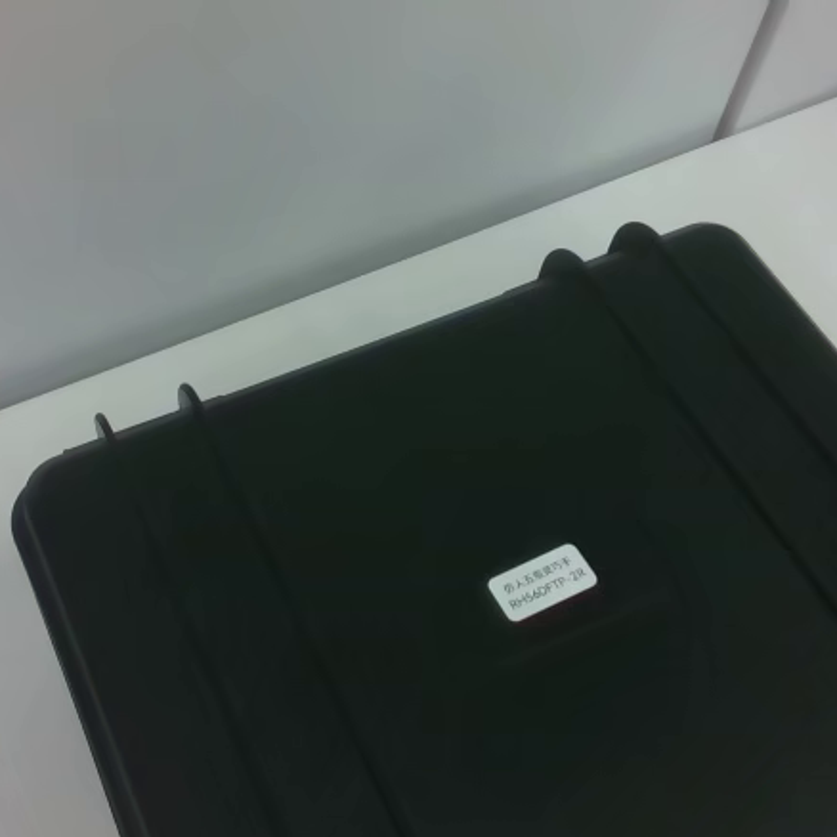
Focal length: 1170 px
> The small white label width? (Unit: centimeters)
Approximately 1.4 centimeters
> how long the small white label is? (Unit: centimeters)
Approximately 2.8 centimeters
